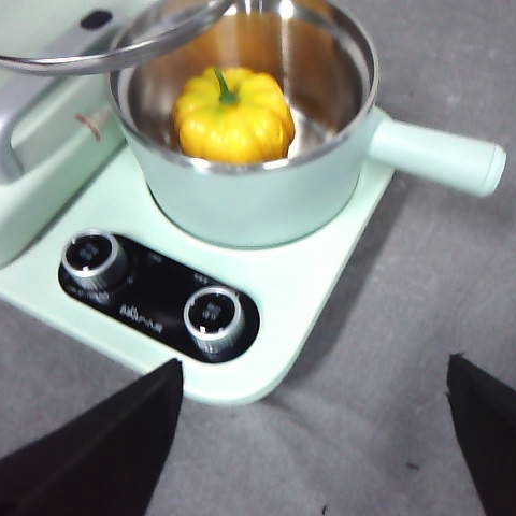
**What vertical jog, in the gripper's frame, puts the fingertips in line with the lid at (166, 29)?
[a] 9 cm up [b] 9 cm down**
[a] 9 cm up

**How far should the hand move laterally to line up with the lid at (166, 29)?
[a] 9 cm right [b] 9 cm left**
[b] 9 cm left

